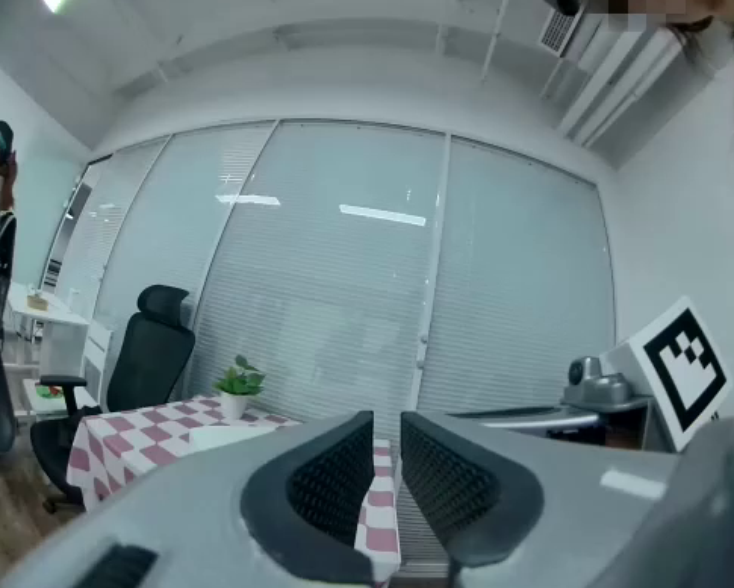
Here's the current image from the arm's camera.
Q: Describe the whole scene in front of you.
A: I'm in an office-like room with a wall of large glass panels backed by pale blinds, and my two dark gripper fingers are in the foreground. Beyond them is a table with a pink and white checkered cloth and a green plant in a white pot, with a black office chair on the left. On the right, a white board or box with a black square marker pattern leans near a grey device, and part of a person can be seen at the left edge.
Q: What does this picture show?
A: It shows a gripper's dark fingers facing a checkered table with a potted plant, in a room with a black office chair and a wall of glass panels.
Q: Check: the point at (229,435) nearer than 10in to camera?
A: No
